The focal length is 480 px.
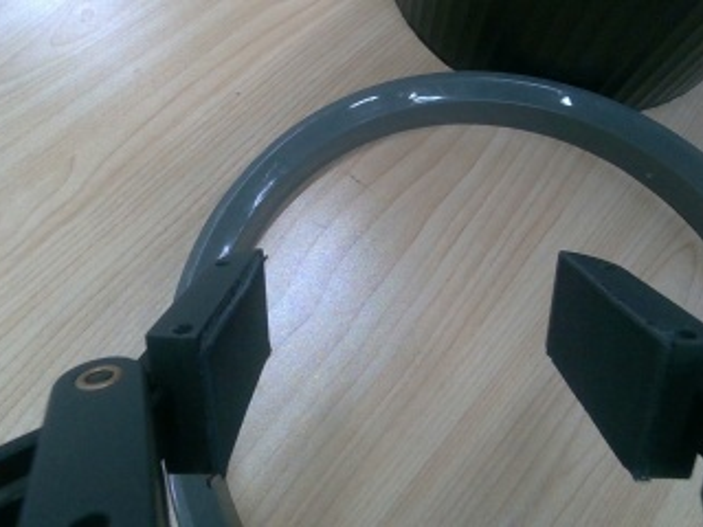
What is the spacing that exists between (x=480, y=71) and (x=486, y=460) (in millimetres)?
176

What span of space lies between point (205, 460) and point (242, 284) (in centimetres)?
3.2

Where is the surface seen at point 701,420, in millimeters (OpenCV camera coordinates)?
(52, 23, 68)

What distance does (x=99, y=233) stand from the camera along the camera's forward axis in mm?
201

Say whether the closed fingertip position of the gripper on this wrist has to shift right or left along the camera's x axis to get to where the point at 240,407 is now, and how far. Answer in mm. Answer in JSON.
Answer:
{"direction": "left", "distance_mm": 34}

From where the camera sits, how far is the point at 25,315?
0.19m

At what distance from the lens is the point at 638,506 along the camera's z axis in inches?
6.71

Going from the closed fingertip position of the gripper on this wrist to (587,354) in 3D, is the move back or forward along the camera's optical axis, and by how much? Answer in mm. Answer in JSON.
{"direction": "back", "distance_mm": 24}

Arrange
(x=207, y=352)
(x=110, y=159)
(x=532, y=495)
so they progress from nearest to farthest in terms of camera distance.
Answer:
1. (x=207, y=352)
2. (x=532, y=495)
3. (x=110, y=159)

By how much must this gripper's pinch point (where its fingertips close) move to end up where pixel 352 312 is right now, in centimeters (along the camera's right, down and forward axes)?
(-1.3, 1.3, 8.0)

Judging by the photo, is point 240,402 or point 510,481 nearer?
point 240,402

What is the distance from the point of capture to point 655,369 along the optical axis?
2.70 inches

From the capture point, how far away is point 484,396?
183 millimetres

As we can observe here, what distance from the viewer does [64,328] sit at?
187 mm

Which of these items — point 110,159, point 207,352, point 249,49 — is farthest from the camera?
point 249,49

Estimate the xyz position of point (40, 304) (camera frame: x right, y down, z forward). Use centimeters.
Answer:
(-12.2, 1.6, 19.0)

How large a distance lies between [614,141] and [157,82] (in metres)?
0.21

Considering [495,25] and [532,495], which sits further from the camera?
[495,25]

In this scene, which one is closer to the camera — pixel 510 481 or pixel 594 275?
pixel 594 275

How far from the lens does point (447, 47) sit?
0.23m

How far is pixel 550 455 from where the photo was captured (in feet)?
0.58

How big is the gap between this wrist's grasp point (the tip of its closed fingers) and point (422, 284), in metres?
0.09

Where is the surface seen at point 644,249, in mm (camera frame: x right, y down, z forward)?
(131, -6, 207)

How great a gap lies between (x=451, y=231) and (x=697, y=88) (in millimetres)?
161

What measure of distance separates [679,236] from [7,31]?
1.097 feet

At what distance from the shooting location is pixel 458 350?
0.618 feet

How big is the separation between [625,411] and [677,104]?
22.7cm
